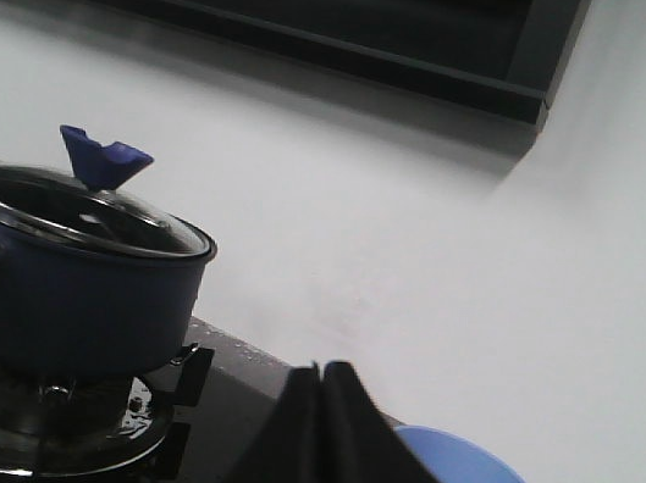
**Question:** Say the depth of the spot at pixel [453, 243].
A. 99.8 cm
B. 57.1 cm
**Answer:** B

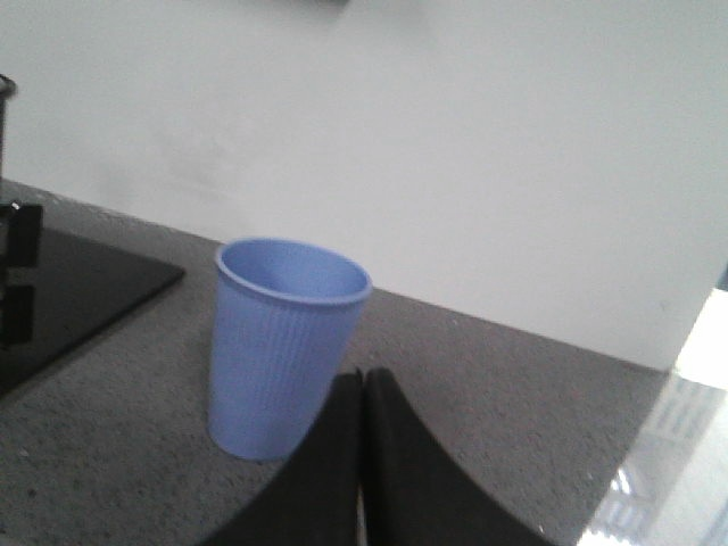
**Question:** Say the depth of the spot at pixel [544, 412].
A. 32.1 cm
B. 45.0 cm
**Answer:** B

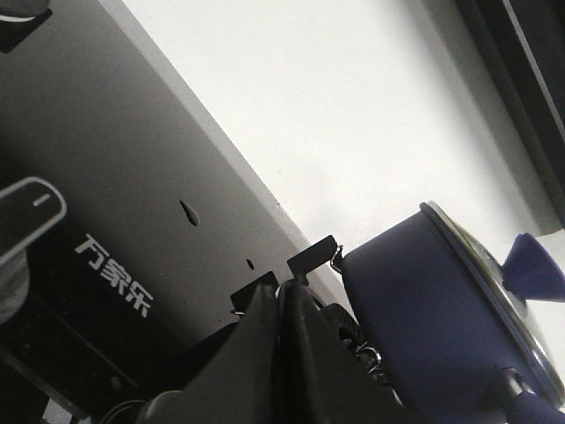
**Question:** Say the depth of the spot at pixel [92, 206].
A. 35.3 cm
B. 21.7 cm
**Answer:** B

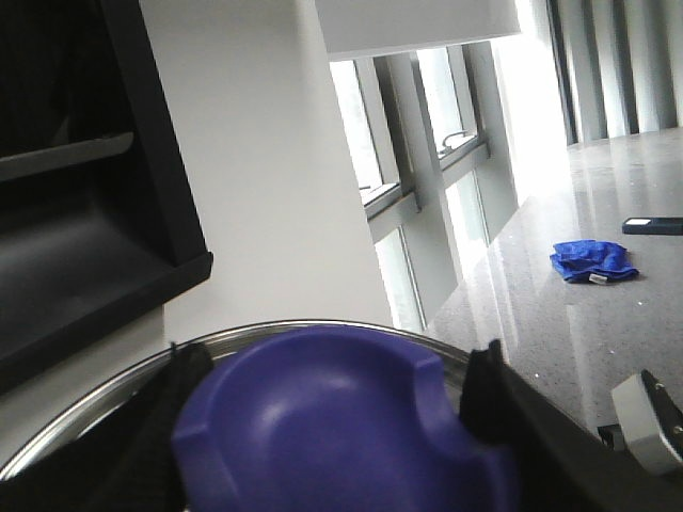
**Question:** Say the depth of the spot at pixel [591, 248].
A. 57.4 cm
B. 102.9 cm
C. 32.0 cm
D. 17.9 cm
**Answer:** B

